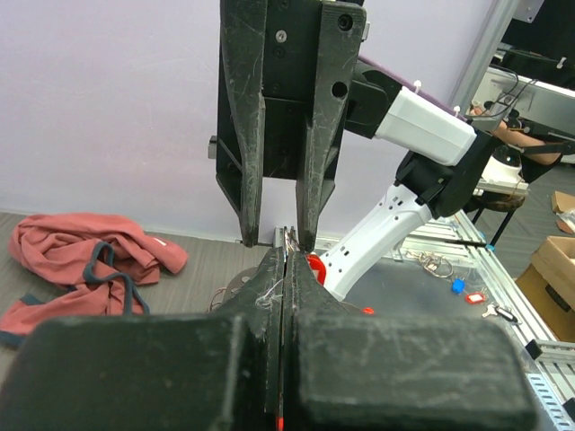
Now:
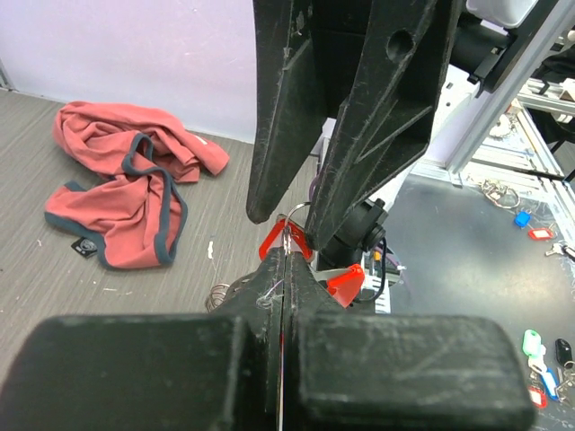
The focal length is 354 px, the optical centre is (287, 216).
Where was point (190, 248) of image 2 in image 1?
hidden
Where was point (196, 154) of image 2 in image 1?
[156, 256]
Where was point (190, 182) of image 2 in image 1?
[150, 283]
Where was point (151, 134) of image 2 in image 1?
[111, 240]
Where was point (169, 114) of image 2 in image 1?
[128, 219]
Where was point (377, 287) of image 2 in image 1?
hidden
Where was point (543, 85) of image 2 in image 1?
hidden
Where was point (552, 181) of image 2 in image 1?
[477, 248]
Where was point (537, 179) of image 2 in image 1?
[465, 247]
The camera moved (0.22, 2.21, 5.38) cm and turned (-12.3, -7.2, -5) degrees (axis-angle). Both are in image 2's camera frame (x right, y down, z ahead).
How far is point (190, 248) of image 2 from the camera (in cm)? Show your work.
In image 1: hidden, so can't triangulate
Depth by eye ≈ 54.5 cm
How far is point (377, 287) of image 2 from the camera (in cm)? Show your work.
In image 1: hidden, so can't triangulate
Depth by eye ≈ 54.9 cm
